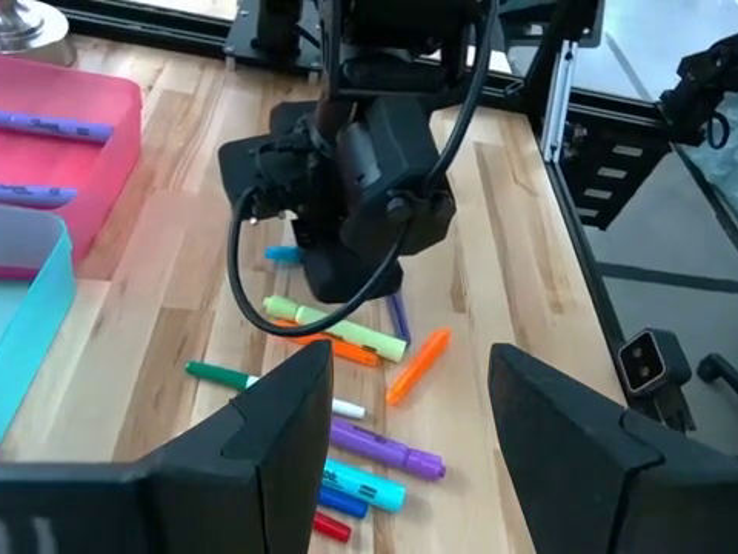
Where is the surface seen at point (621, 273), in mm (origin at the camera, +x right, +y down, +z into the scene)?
(919, -14, 1794)

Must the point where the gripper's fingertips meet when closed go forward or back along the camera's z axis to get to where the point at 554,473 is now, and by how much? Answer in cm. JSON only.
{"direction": "back", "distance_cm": 3.2}

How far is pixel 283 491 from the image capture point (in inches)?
2.60

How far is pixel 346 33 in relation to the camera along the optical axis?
0.838 ft

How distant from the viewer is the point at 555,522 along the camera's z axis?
7.7 cm

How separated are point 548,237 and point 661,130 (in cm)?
33.8

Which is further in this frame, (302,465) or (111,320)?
(111,320)

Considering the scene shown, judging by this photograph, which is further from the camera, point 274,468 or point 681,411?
point 681,411

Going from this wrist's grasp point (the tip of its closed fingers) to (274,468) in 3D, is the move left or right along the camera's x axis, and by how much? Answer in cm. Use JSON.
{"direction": "left", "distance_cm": 2.3}

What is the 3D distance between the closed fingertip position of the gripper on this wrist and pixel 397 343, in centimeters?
30.1

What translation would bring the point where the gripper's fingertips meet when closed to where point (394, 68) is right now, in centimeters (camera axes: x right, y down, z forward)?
(0.2, -12.9, 15.3)

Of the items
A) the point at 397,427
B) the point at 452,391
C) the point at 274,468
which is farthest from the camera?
the point at 452,391

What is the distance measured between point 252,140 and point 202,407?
193 millimetres

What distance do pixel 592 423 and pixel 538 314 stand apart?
16.86 inches

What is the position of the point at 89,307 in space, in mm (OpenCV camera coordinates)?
(-220, 24, 394)

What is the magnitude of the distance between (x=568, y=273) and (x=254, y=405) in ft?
1.651

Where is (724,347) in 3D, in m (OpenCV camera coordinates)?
(1.206, 0.237, 1.657)

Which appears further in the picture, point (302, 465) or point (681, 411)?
point (681, 411)

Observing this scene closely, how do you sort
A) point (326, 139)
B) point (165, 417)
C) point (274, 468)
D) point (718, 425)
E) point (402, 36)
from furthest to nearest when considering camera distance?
point (718, 425)
point (165, 417)
point (326, 139)
point (402, 36)
point (274, 468)

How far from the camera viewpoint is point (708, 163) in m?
2.345

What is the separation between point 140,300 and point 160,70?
1.161 ft

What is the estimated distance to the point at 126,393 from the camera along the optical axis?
1.169 feet

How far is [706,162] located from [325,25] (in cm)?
268.8

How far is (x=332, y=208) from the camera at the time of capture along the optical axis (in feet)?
1.162

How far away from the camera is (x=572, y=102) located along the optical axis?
725 mm

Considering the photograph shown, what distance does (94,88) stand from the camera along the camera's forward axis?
484mm

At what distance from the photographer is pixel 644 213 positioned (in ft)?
6.771
